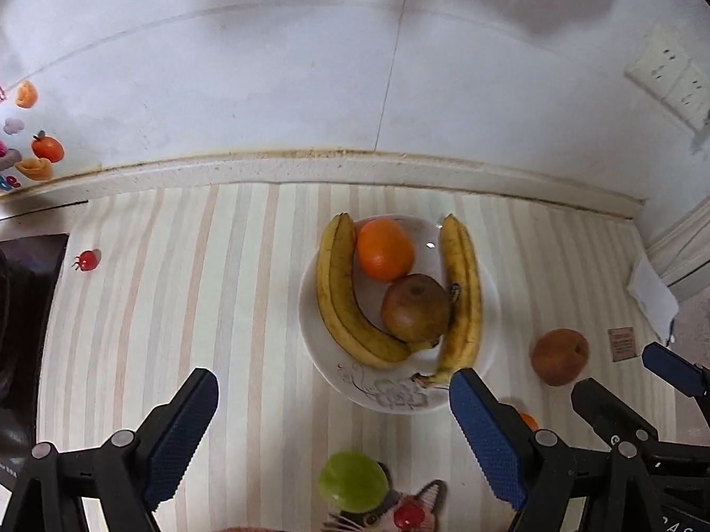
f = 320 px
estimated width of the orange @ [383, 245] (inches): 2.1
the small fruit @ [561, 352] to the orange @ [383, 245] straight line (inches): 8.7
